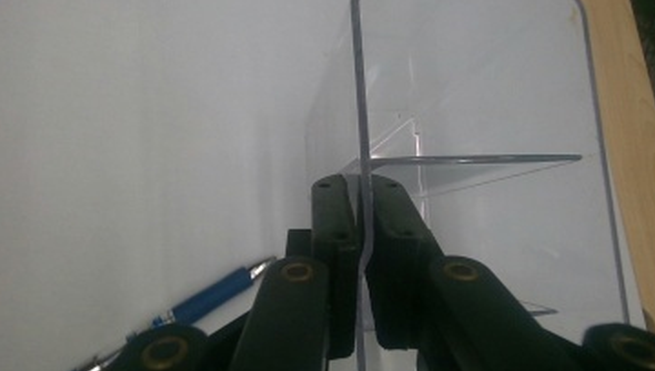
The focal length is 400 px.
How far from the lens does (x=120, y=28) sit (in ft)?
0.668

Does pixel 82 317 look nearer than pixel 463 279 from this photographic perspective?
No

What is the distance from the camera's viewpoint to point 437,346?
0.068 meters

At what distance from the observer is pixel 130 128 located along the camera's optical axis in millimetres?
196

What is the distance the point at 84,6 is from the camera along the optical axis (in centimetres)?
19.9

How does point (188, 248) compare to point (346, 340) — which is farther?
point (188, 248)

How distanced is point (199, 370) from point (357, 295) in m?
0.035

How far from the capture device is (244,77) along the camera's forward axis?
22.1 cm

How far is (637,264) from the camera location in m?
0.316

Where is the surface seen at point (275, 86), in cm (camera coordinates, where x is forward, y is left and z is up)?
(22.6, 3.0, 5.7)

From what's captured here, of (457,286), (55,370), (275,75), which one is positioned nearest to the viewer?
(457,286)

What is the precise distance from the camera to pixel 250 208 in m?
0.208

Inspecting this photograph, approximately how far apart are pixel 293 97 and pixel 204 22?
6.5 cm

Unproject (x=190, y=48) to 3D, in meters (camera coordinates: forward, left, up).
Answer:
(0.214, 0.076, 0.076)

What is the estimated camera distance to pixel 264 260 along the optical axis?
0.675 ft

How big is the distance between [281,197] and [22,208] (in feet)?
0.398

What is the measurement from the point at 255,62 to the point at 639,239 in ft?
1.065

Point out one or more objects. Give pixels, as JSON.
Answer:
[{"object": "clear organizer", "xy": [472, 146]}]
